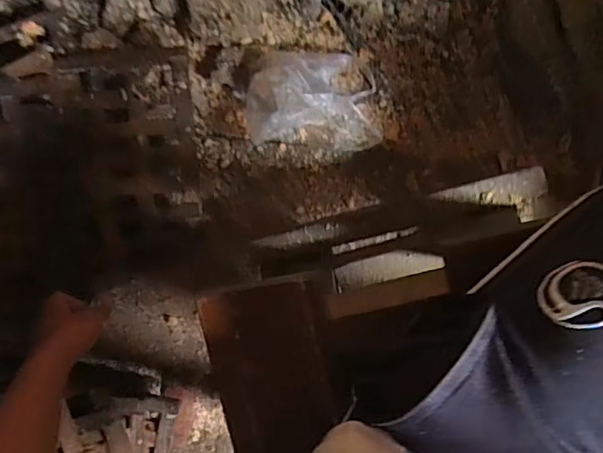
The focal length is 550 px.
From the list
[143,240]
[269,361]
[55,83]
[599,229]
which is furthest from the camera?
[143,240]

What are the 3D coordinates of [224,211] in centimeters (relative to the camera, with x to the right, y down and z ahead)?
(-12.9, -2.5, 92.7)

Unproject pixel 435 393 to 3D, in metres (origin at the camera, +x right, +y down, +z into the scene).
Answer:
(0.072, 0.089, 0.296)

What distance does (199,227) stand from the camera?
88.6cm

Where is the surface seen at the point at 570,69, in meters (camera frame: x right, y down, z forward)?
(0.405, -0.236, 0.833)

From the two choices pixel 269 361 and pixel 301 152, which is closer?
pixel 269 361

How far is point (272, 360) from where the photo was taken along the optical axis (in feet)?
1.41

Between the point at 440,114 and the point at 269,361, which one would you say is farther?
the point at 440,114

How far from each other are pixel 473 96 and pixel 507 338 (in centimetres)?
64.2

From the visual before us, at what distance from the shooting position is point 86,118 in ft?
2.87

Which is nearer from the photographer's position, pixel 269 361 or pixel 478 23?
pixel 269 361

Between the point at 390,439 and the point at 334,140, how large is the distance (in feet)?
2.04

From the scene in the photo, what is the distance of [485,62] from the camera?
0.85m

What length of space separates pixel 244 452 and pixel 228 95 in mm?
618

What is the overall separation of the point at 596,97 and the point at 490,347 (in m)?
0.69

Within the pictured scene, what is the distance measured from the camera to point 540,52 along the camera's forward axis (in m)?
0.83

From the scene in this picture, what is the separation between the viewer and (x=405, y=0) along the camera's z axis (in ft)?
2.75

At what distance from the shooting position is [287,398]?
1.408 ft

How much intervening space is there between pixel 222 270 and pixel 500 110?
0.51 metres

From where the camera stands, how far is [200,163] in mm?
900

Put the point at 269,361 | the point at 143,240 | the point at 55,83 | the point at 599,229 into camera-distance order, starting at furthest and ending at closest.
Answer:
the point at 143,240, the point at 55,83, the point at 269,361, the point at 599,229

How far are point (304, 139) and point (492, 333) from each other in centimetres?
63.7

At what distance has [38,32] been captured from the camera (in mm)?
878
